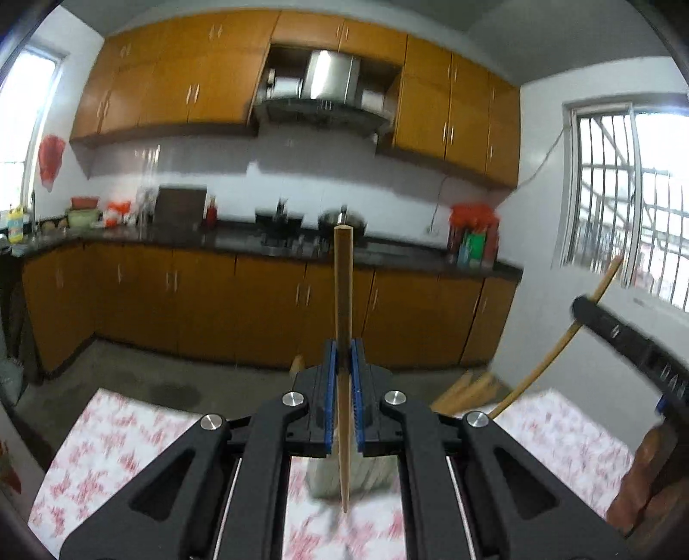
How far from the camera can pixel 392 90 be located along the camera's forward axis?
1506 mm

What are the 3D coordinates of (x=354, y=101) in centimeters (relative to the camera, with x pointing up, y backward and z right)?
(113.3, -141.6, 6.9)

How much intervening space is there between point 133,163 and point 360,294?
2.026 meters

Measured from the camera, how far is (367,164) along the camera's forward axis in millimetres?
1827

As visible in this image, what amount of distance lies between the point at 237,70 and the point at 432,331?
6.812 ft

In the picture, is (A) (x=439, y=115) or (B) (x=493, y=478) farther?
(A) (x=439, y=115)

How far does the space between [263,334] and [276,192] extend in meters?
0.979

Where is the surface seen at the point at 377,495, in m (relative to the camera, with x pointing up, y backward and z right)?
(-0.324, -0.301, 0.051)

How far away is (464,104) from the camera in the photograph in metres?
1.453

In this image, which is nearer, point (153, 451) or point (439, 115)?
point (153, 451)

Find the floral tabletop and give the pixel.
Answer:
(107, 435)

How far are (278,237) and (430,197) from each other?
124.2 centimetres

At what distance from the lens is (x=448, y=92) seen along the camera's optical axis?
1.412m

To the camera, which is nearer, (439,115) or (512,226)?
(439,115)

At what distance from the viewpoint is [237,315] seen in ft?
4.496

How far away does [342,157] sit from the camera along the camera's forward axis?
1781mm

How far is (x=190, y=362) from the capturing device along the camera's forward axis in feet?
4.603

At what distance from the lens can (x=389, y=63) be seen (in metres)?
1.321
